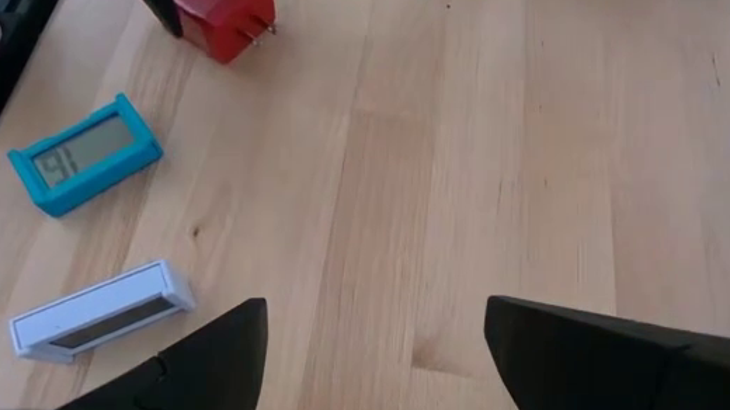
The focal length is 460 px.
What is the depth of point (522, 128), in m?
0.250
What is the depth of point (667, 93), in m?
0.261
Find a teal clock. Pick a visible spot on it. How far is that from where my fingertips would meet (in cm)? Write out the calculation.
Where the fingertips would meet: at (383, 320), depth ≈ 10.9 cm
Teal clock: at (80, 160), depth ≈ 22.3 cm
Forward = object depth - fingertip depth = 22.3 - 10.9 = 11.4 cm
Right of the fingertips ≈ -13.7 cm
Down from the fingertips ≈ -5.8 cm
Straight-line distance = sqrt(forward^2 + right^2 + down^2) = sqrt(11.4^2 + (-13.7)^2 + (-5.8)^2) = 18.7 cm
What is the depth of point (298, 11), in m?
0.275
